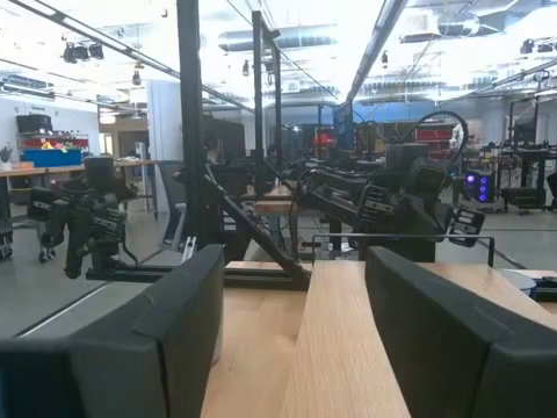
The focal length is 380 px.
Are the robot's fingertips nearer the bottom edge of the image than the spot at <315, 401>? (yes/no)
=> No
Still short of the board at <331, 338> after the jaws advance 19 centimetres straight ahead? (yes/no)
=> No
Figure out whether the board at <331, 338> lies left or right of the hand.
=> Right
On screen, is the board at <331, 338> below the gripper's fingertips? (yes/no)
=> Yes
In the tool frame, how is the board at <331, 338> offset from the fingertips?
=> 4.4 centimetres right / 12.8 centimetres down / 12.8 centimetres forward
